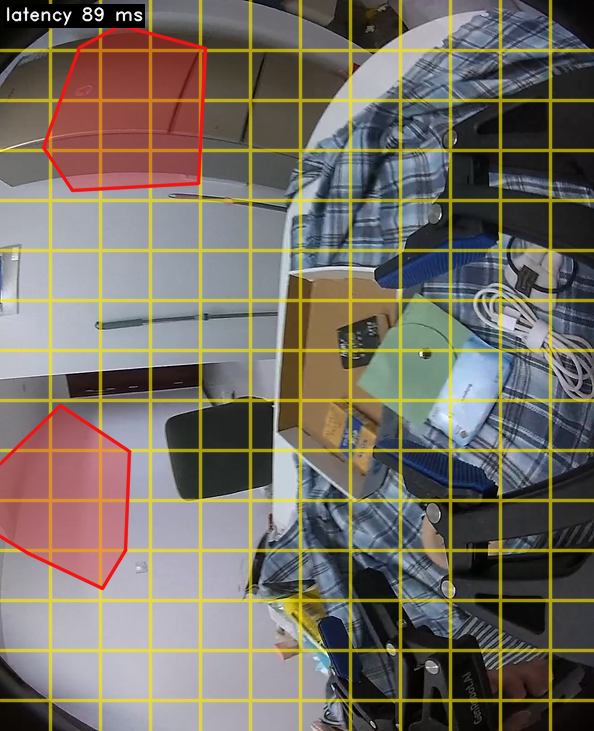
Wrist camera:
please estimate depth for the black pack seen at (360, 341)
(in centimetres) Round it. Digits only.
29
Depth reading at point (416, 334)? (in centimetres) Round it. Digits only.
22
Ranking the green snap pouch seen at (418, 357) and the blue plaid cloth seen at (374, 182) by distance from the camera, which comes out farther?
blue plaid cloth
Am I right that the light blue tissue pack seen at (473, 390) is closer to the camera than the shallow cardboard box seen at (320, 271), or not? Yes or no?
yes
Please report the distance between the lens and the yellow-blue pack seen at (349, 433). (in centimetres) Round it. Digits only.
32
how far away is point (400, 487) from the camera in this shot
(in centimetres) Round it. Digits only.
28
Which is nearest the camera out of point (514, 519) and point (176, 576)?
point (514, 519)
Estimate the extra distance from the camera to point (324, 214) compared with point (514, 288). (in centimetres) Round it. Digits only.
17
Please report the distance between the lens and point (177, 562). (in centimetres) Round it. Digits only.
138
